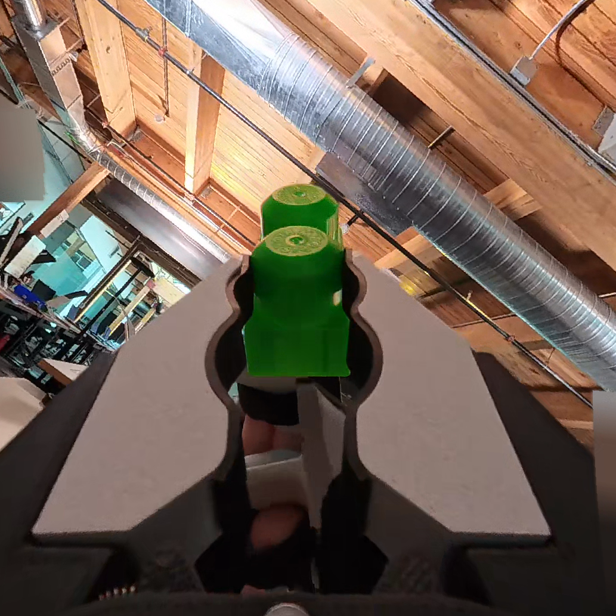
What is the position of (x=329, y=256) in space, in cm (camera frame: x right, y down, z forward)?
(0.6, -1.4, 13.2)

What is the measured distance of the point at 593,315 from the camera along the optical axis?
286.2 cm

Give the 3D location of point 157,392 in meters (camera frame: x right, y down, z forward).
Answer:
(-0.027, 0.015, 0.085)

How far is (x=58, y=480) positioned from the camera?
0.232 feet

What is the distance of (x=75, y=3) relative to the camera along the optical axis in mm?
4186

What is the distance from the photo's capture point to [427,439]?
0.252ft

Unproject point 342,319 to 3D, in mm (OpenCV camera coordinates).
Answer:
(10, 3, 137)

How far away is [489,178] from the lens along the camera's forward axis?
3522mm

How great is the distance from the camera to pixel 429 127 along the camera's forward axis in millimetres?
3436

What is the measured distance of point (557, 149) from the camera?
96.46 inches

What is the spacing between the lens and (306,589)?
0.653 feet

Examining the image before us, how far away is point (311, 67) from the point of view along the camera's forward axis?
256.8cm
